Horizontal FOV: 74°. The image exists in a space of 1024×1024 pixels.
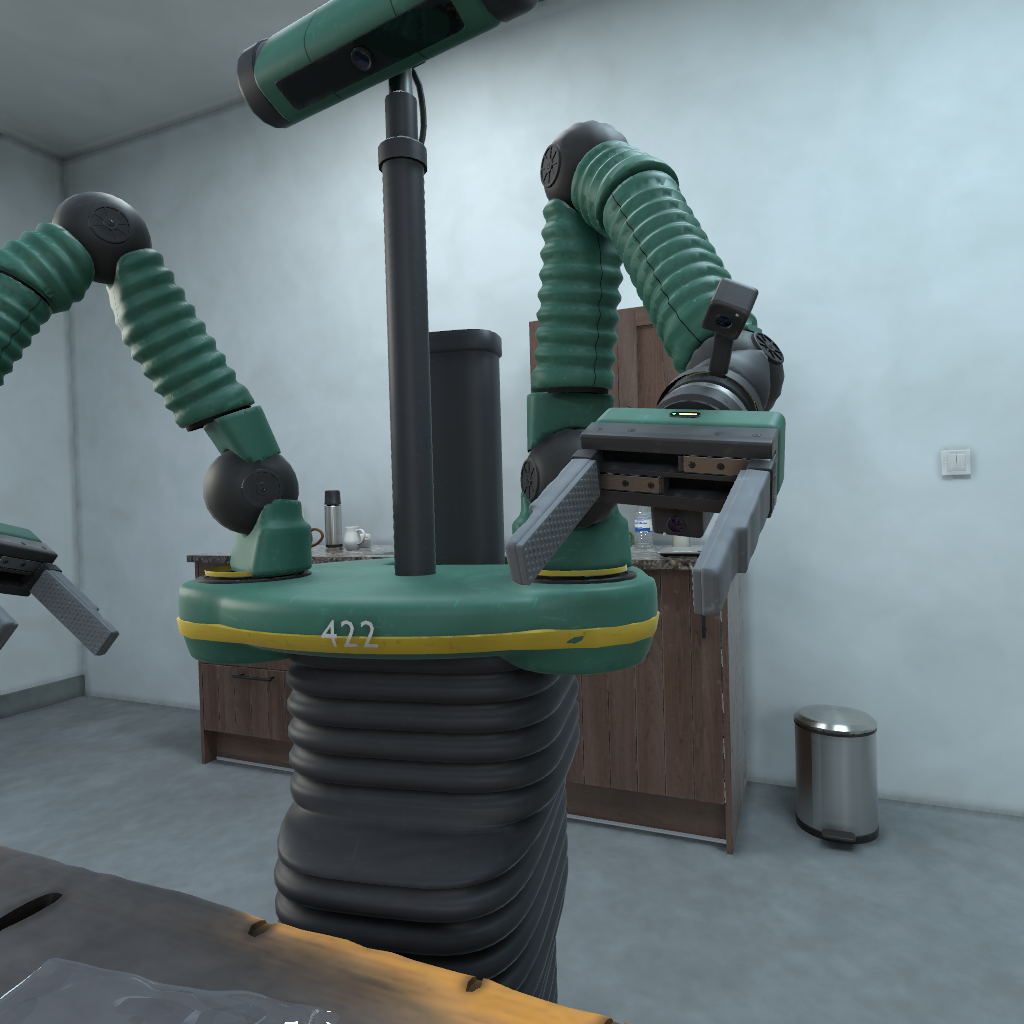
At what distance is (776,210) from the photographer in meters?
2.526

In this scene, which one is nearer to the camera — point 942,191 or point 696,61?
point 942,191

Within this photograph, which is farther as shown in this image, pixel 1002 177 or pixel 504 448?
pixel 504 448

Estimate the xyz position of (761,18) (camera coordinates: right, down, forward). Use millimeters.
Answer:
(927, -1834, 2528)

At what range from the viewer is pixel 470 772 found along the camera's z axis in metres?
0.731

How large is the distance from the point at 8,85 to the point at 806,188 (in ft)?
12.291

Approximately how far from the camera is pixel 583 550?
731 millimetres

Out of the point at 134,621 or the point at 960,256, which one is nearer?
the point at 960,256

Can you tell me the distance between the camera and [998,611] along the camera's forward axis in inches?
90.15

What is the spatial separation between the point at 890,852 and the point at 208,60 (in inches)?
165.99

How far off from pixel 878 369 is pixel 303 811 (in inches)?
94.28

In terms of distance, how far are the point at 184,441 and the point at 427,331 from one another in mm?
3384

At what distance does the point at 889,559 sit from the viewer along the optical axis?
7.914 feet

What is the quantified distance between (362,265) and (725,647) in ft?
7.872

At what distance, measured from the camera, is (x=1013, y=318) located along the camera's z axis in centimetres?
225.2

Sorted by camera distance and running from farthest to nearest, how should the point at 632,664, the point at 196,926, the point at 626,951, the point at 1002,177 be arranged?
the point at 1002,177
the point at 626,951
the point at 632,664
the point at 196,926

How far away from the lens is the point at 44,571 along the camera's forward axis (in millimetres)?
605

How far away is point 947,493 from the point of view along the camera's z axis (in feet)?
7.671

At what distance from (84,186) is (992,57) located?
4468mm

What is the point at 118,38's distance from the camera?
118.72 inches

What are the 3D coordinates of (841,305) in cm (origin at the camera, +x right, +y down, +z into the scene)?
(118.7, -74.4, 245.0)

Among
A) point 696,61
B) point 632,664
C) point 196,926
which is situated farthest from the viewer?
point 696,61

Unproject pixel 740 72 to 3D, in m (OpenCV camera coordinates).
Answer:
(0.861, -1.655, 2.562)
